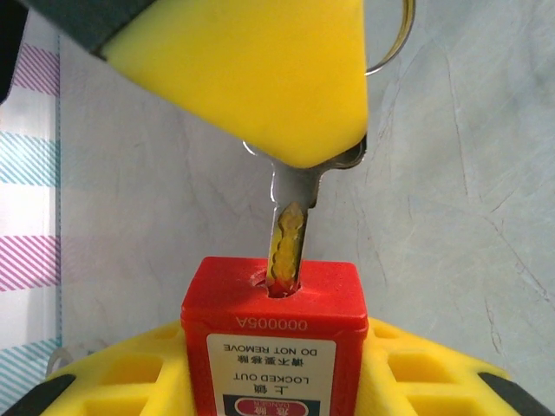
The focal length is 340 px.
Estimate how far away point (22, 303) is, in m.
0.55
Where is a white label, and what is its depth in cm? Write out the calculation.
Position in the image: (269, 376)
Endpoints: (212, 374), (332, 374)
Apparent size = 332 - 212 = 120 px
Physical size ≈ 2.6 cm
Distance = focal length * physical size / apparent size = 340 * 2.6 / 120 = 7.4 cm
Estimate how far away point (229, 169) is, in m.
0.35
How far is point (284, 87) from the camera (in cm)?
4.7
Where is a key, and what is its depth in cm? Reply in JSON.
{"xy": [293, 191], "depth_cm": 7.6}
